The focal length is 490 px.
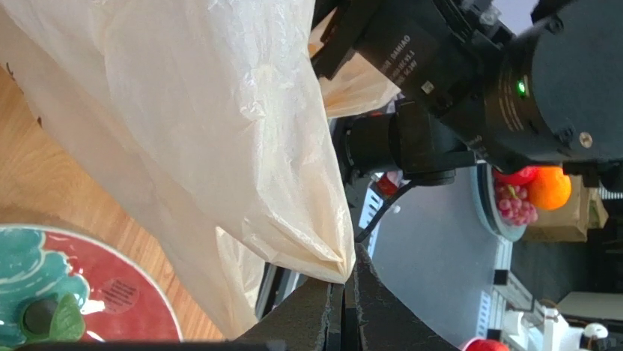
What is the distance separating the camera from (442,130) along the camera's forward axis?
0.446 meters

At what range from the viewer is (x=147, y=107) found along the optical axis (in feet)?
0.404

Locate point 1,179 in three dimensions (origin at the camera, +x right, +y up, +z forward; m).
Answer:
(-0.179, -0.003, 0.293)

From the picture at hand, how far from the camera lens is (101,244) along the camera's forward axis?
30.3 cm

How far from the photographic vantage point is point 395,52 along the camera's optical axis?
228 millimetres

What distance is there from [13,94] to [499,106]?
10.85 inches

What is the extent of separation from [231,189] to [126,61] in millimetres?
41

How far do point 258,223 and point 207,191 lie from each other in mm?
16

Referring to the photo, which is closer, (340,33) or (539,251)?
(340,33)

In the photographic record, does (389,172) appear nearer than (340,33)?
No

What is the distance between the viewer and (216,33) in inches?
4.33

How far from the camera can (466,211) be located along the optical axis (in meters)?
0.783

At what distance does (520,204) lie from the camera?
2.594 feet

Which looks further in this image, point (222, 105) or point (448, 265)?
point (448, 265)

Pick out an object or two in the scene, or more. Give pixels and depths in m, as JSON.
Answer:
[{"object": "plate", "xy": [102, 295], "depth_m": 0.313}]

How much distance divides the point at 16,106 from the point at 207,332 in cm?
21.0

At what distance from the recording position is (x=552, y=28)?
16.5cm

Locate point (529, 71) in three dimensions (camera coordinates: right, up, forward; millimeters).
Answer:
(78, 37, 169)
